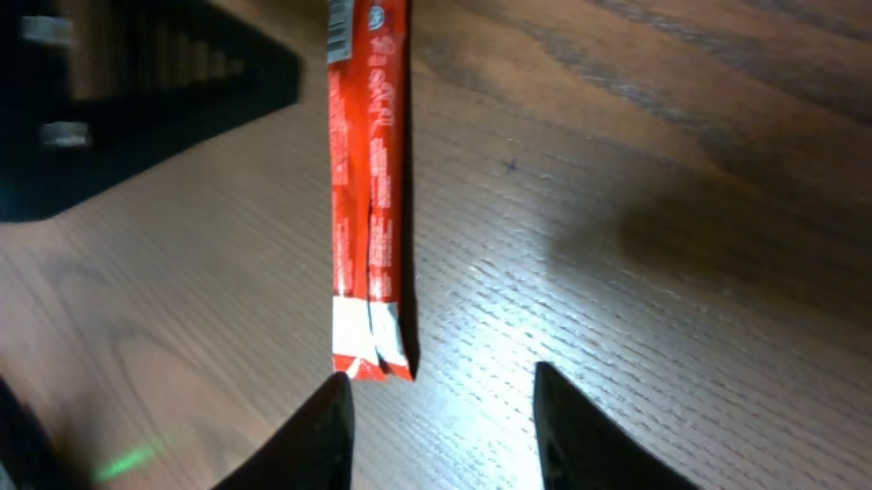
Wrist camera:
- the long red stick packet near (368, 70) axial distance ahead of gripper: 3 in
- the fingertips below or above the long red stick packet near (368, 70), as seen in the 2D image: below
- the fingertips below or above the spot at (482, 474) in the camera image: above
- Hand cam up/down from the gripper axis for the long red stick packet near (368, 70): up
